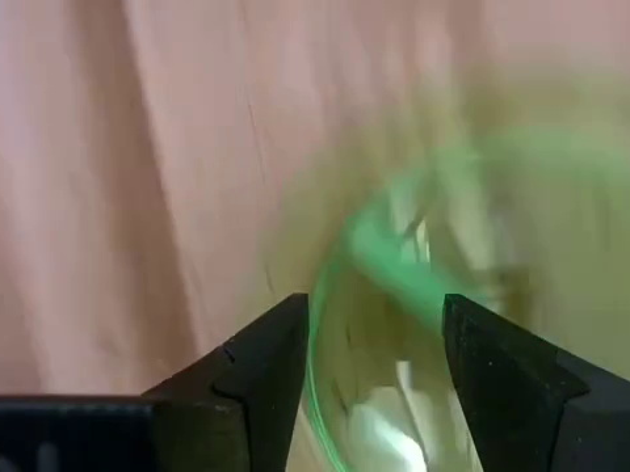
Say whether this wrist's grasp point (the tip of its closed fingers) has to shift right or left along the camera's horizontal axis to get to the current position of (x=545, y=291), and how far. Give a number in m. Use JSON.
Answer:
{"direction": "right", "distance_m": 0.050}

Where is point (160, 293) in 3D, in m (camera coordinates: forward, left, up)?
(0.123, 0.043, -0.016)

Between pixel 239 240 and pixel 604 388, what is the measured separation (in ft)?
0.30

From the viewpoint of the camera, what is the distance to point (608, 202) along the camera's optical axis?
119 millimetres

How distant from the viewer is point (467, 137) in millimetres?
120

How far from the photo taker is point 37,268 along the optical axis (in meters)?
0.12

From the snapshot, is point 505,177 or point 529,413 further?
point 505,177

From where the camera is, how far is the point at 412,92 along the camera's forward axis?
0.12m

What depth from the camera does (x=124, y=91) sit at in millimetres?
124

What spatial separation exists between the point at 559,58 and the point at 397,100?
0.05 m

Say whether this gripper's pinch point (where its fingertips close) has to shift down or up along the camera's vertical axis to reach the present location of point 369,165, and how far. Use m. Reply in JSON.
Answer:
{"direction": "up", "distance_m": 0.040}

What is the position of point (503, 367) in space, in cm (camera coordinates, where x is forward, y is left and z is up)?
(7.1, -3.3, -2.3)

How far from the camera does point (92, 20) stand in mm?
124

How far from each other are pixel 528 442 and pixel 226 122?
4.14 inches

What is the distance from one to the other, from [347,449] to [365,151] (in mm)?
86

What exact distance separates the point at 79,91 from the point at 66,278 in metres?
0.05

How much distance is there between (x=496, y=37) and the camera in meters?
0.12

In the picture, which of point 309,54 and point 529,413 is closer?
point 529,413

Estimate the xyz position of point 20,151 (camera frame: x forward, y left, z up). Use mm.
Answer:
(125, 83, 24)

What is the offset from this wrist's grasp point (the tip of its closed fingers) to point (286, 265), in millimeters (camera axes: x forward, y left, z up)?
(14, 25, 12)

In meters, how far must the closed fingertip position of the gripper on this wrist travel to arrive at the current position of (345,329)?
0.02

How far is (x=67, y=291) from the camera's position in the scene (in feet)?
0.41

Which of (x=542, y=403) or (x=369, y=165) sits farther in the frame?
(x=369, y=165)

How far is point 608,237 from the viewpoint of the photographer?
0.390 feet

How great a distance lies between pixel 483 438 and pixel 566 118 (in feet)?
0.31
